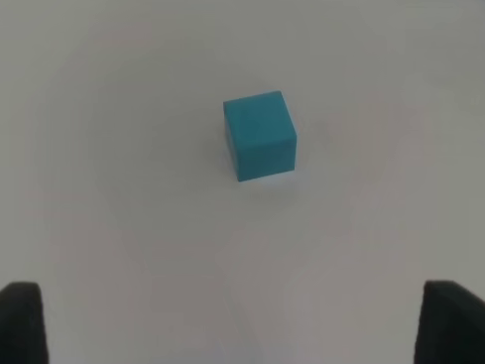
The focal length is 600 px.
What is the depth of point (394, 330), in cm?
34.7
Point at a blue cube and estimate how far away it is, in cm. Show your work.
Position in the image: (260, 130)
Edge pixels: (252, 96), (269, 174)
Apparent size = √((269 - 252)² + (174 - 96)²) = 80 px
True size ≈ 5.4 cm
Depth = focal length · true size / apparent size = 600 · 5.4 / 80 = 40.5 cm
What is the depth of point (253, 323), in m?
0.35
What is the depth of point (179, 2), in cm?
52.2
